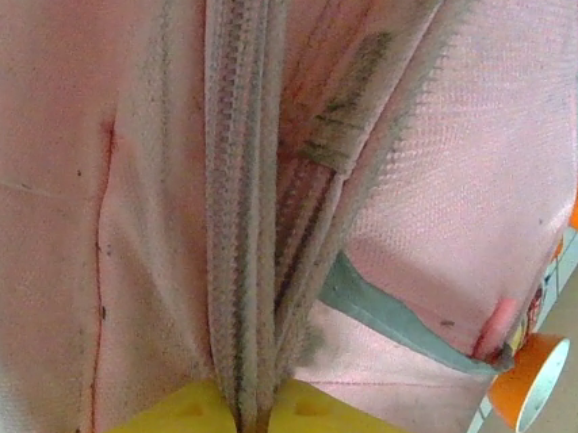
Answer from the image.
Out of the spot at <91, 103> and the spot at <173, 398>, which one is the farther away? the spot at <91, 103>
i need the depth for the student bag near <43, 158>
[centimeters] 12.6 cm
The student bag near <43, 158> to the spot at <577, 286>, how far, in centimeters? 86.0 cm
